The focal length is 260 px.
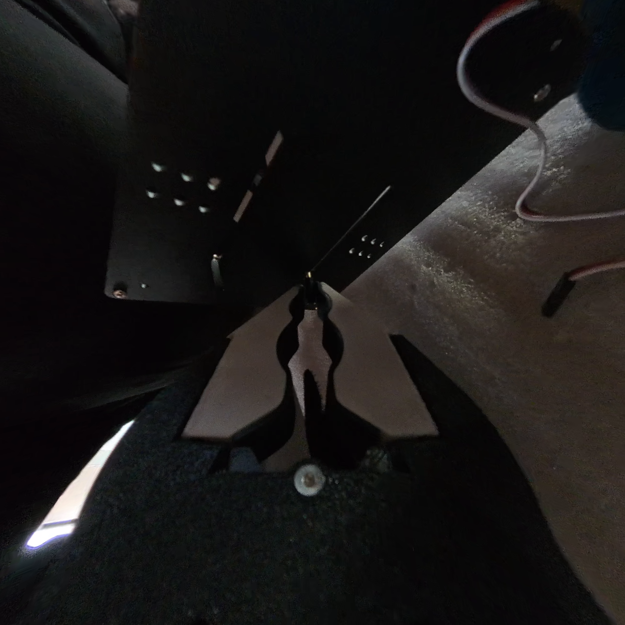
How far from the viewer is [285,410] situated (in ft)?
0.233

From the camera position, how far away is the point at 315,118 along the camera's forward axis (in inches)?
3.15

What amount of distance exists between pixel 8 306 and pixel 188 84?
0.194 meters

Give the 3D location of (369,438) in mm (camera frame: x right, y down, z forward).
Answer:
(14, 31, 65)

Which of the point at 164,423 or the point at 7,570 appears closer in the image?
the point at 164,423

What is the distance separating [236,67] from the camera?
6.5 centimetres

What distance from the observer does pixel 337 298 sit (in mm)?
117

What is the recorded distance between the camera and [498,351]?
10.3 centimetres

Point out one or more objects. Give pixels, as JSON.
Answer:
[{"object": "small black standoff", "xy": [309, 287]}]

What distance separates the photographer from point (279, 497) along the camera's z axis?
0.160 feet

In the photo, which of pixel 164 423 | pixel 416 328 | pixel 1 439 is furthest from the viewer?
pixel 1 439

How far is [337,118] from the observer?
0.082 meters

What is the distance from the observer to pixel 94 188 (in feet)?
0.610

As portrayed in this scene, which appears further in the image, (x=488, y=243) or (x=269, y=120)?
(x=488, y=243)

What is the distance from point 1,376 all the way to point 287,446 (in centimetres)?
19.2

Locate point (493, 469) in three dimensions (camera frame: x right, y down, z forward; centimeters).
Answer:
(3.9, 3.4, 5.7)

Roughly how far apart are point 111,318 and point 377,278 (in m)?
0.210

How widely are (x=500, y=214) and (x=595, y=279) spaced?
0.045 m
